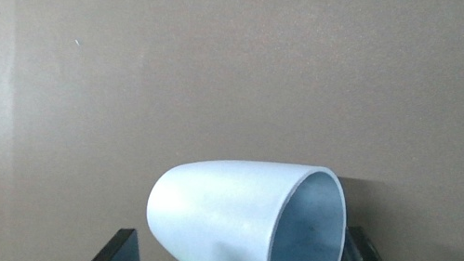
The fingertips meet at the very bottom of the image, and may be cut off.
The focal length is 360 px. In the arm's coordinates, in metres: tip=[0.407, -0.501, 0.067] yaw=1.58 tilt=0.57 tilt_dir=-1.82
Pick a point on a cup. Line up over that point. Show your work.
Cup: at (245, 237)
Where the gripper would land: (243, 251)
Error right in the image ≈ 0.001 m
Error up in the image ≈ 0.007 m
Image right, in the arm's axes = (cos(yaw), sin(yaw)) = (cos(1.58), sin(1.58)) = (-0.009, 1.000)
Image up, in the arm's axes = (-sin(yaw), cos(yaw)) = (-1.000, -0.009)
Move = error right × image right + error up × image up = 0.001 × (-0.009, 1.000) + 0.007 × (-1.000, -0.009) = (-0.007, 0.001) m
Target = tip + move = (0.407, -0.501) + (-0.007, 0.001) = (0.400, -0.500) m
Length of the move = √((-0.007)² + 0.001²) = 0.007 m
Already lined up (within 0.02 m)? 0.007 < 0.02, so yes
